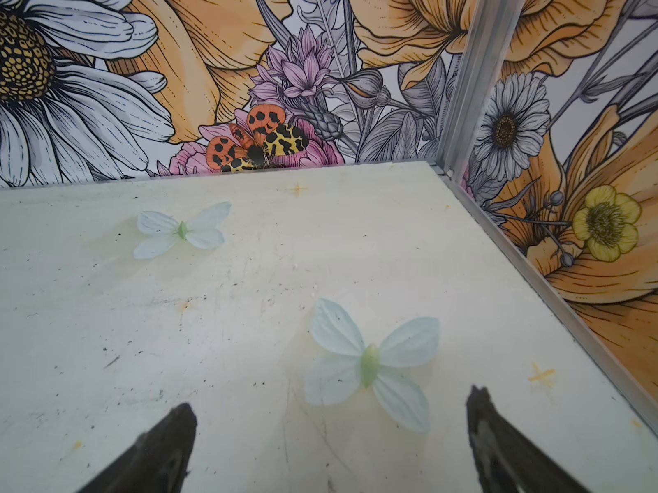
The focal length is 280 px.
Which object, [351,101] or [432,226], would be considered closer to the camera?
[432,226]

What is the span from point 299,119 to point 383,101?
12.3 cm

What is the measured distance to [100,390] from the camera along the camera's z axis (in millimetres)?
191

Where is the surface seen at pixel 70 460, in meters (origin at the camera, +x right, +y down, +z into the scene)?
(-0.155, 0.120, 0.163)

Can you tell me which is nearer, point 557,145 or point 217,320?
point 217,320

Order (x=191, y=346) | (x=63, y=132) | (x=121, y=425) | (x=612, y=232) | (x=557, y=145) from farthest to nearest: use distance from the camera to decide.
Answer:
(x=63, y=132), (x=557, y=145), (x=612, y=232), (x=191, y=346), (x=121, y=425)

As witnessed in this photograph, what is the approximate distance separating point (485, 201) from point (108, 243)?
1.558 ft

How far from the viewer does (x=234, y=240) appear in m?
0.298

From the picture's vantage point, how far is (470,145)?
0.410 m

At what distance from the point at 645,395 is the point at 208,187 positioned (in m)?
0.455

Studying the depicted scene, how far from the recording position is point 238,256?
281mm

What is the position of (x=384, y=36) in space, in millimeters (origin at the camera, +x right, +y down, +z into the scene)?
(70, -247, 356)

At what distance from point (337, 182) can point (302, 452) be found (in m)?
0.290

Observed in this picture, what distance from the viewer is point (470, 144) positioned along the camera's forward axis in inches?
16.14

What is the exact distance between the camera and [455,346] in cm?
21.3

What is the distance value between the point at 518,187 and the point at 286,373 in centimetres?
34.0

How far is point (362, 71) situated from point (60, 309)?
409 mm

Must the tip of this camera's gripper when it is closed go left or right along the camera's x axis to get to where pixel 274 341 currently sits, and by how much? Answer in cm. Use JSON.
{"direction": "left", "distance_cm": 4.3}

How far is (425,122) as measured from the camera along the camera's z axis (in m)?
0.428

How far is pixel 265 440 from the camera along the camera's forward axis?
16.9 centimetres

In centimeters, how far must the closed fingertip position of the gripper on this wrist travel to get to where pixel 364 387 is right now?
10.9

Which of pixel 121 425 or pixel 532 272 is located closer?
pixel 121 425

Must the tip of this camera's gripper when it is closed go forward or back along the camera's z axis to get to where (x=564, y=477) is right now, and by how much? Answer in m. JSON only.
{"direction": "back", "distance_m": 0.033}

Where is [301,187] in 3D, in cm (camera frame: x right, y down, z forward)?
(-3.6, -7.1, 36.7)

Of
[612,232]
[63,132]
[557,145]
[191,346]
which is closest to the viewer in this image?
[191,346]

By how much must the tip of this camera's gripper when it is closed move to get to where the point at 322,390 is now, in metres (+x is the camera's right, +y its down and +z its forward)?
(-0.005, 0.041, 0.097)

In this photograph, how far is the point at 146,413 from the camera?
0.590 feet
